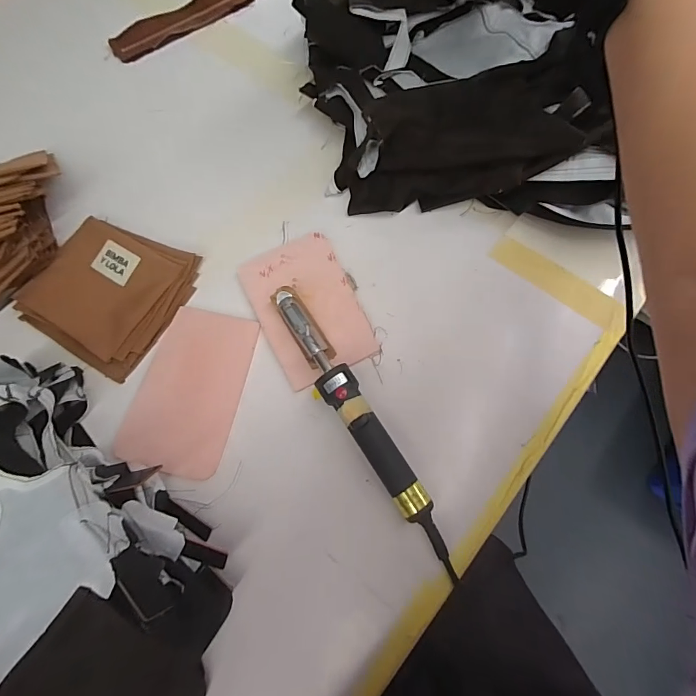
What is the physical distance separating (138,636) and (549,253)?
1.799ft

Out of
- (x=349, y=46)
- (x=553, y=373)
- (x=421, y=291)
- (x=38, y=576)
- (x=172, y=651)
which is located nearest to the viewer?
(x=38, y=576)

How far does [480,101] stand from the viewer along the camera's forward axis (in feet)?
1.446

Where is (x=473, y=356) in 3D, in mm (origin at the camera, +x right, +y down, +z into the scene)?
(141, 8, 436)

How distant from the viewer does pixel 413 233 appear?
0.496 metres

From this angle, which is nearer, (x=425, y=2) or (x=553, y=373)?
(x=553, y=373)

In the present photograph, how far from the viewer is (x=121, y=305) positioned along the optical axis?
49.1 centimetres

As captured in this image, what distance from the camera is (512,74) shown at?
0.453 m

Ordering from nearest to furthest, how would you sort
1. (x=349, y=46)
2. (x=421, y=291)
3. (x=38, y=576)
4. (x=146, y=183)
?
(x=38, y=576) → (x=421, y=291) → (x=349, y=46) → (x=146, y=183)

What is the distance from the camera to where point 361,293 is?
1.542 ft

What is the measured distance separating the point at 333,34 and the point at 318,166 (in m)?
0.170

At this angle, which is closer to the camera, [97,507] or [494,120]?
[97,507]

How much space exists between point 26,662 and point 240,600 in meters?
0.156

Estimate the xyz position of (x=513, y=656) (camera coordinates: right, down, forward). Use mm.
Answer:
(214, 392, 522)

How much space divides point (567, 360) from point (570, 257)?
0.129m

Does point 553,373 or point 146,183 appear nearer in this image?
point 553,373

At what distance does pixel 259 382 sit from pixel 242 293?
0.368ft

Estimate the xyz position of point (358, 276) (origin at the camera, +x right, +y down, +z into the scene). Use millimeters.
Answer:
(15, -87, 479)

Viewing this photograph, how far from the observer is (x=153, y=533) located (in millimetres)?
354

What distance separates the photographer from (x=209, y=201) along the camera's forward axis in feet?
1.787

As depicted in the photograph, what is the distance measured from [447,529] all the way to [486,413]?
121 millimetres

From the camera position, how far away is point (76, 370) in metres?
0.465

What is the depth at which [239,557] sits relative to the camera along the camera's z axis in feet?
1.305
